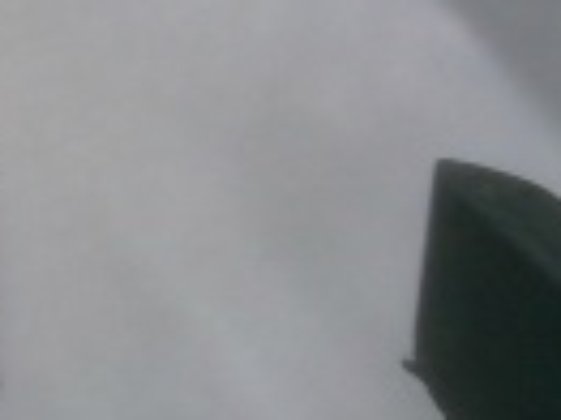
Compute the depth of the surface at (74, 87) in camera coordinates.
20.7 centimetres.
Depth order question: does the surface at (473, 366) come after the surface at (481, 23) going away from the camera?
Nope.
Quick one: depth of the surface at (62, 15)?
21.2 centimetres.
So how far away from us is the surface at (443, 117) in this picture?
20.8 centimetres.
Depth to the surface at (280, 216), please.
20.1 centimetres.
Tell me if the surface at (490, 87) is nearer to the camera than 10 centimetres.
Nope.
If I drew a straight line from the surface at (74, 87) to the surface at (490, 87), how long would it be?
9.1 centimetres.
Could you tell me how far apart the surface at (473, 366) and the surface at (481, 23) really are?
13.5 centimetres.
